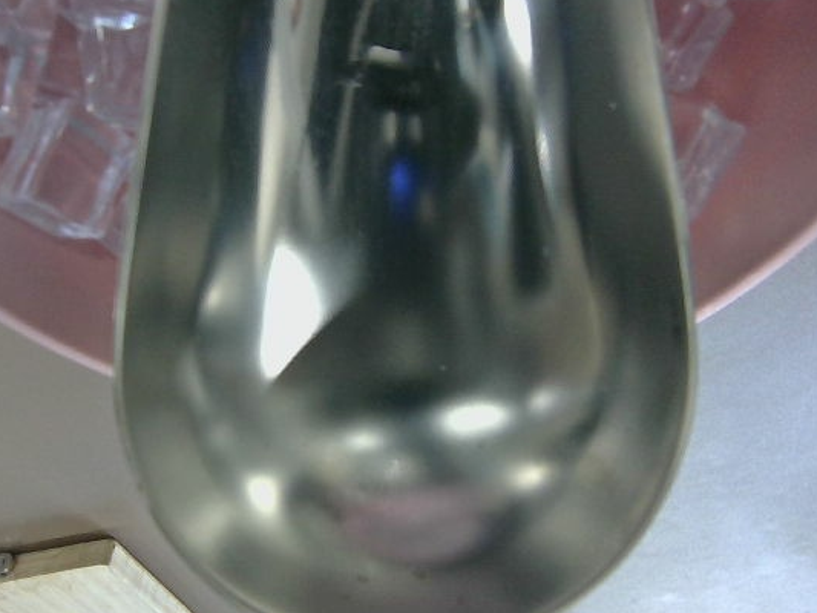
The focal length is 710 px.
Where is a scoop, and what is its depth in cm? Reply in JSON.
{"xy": [406, 350], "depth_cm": 14.0}
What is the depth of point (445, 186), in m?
0.139
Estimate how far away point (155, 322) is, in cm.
12.5
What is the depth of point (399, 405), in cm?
13.8
